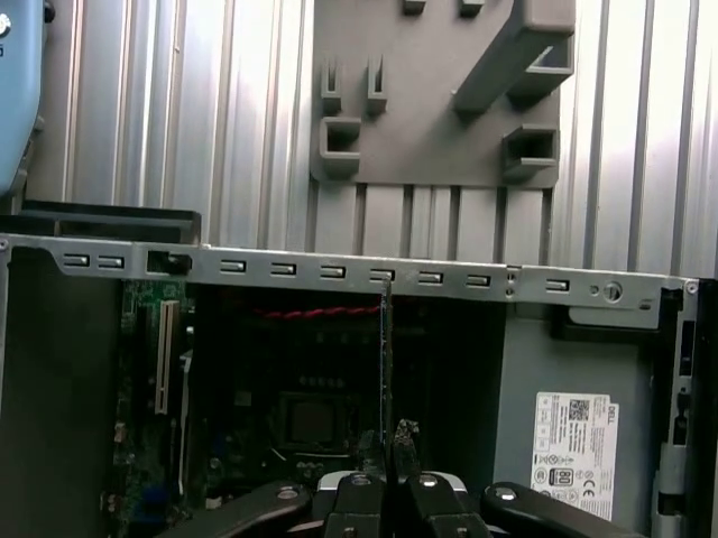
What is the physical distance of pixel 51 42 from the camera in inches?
13.95

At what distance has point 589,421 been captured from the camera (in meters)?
0.221

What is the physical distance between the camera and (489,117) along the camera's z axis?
1.203ft

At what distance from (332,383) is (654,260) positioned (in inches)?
11.55

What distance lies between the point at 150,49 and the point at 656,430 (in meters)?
0.435

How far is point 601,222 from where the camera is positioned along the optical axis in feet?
1.236

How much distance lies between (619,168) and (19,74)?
0.473m

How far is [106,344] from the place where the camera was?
33.9 centimetres

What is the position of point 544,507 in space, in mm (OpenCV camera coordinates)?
(45, 56, 106)

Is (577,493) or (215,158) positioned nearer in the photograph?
(577,493)

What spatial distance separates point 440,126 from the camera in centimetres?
36.5

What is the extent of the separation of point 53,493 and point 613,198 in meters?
0.473

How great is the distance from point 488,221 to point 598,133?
122 millimetres

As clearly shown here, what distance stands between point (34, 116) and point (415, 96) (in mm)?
288

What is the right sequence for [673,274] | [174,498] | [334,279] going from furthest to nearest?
[673,274], [174,498], [334,279]

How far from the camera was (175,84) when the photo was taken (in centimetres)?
36.0

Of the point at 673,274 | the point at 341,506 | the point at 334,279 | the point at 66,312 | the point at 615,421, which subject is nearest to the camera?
the point at 341,506

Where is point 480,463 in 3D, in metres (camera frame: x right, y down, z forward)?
(0.067, 0.102, 0.239)

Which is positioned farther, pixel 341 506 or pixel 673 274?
pixel 673 274

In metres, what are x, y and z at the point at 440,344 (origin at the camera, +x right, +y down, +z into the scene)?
(0.066, 0.056, 0.357)

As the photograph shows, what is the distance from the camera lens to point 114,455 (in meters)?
0.350

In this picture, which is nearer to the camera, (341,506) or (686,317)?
(341,506)

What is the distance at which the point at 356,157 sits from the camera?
12.83 inches
